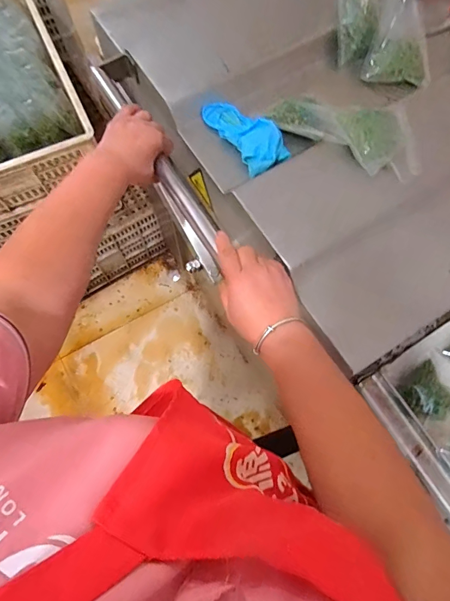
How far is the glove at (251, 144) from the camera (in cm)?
53.1
